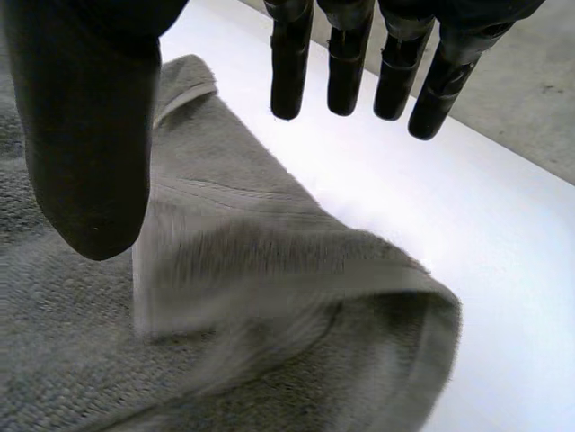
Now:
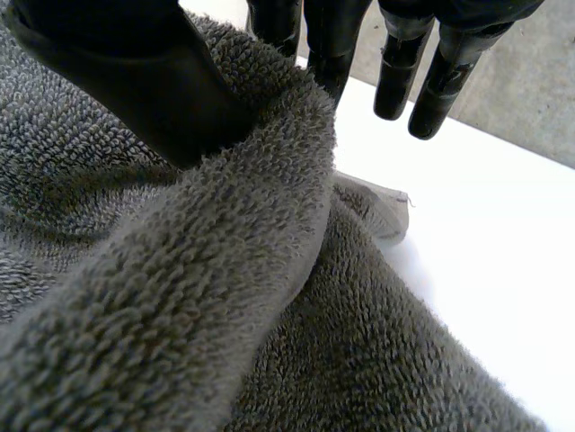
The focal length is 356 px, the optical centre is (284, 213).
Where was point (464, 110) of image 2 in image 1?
[322, 33]
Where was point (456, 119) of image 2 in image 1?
[317, 41]
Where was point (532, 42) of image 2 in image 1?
out of view
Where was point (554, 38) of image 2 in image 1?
out of view
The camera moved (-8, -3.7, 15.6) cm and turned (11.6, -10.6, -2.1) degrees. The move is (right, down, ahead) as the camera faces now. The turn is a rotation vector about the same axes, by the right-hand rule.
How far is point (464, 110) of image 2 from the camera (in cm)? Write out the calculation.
Match in image 1: (322, 33)
Lens distortion: small
Corrected for the turn = (322, 33) rotated by (-11.6, 10.6, 2.1) degrees = (390, 114)
Parallax in x = 390 − 464 = -74 px
Pixels from centre = 390 − 284 = 106 px
Depth = (focal length × move right − pixels from centre × move ahead) / parallax = (356 × (-8) − 106 × 15.6) / (-74) = (-2848 − 1653.6) / (-74) = -4501.6 / (-74) = 60.8 cm
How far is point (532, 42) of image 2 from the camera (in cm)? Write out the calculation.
Match in image 1: out of view, so can't triangulate
Depth by eye ≈ 51.2 cm
